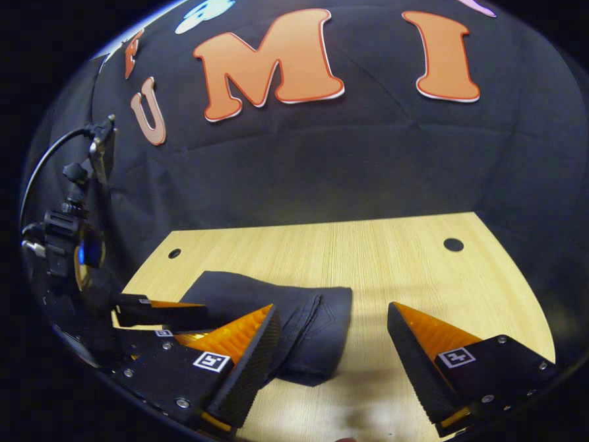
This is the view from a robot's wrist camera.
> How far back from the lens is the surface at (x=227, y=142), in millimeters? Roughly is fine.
512
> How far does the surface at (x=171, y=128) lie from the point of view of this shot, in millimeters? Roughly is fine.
518
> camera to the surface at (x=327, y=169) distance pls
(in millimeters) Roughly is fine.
487
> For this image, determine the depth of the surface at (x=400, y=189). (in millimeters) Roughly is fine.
464
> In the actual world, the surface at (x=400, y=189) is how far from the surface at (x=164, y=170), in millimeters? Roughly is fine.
746
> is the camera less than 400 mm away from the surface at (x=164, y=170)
No
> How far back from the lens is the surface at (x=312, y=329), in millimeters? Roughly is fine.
279
